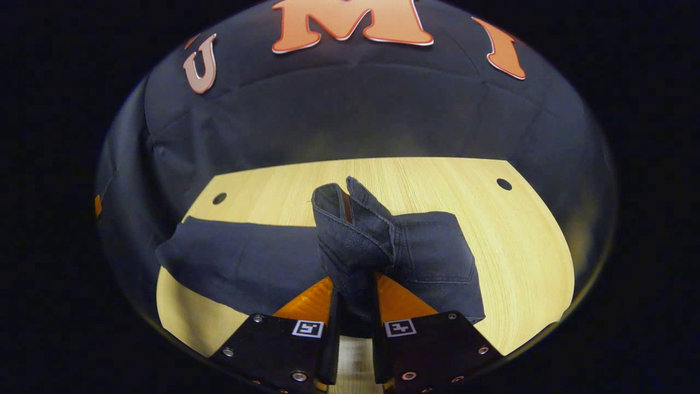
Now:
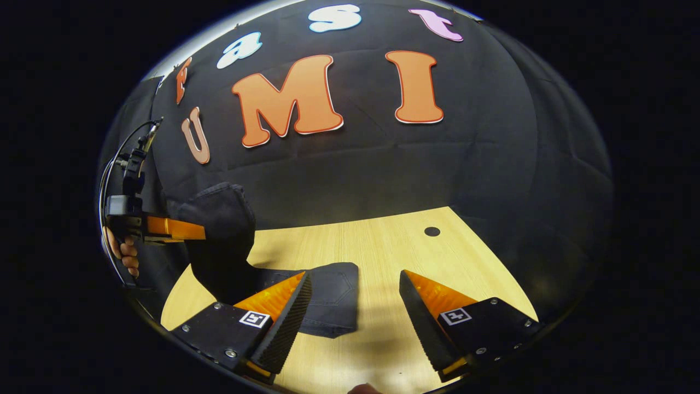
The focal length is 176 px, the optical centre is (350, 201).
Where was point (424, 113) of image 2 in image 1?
[511, 67]
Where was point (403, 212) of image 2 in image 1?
[468, 157]
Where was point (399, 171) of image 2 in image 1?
[480, 110]
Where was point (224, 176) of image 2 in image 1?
[231, 97]
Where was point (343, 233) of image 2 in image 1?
[406, 173]
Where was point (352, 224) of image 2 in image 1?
[412, 163]
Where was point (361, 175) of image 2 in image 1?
[440, 103]
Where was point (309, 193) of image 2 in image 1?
[365, 115]
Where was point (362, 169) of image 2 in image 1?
[444, 96]
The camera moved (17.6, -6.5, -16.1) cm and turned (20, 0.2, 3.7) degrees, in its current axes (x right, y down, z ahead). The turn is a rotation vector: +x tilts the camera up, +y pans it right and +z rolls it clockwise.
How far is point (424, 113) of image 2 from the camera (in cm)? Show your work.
Same point in image 1: (511, 67)
Lens distortion: too large to triangulate
Depth: about 44.0 cm
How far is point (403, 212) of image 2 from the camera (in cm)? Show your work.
Same point in image 1: (468, 157)
Lens distortion: too large to triangulate
Depth: about 66.5 cm
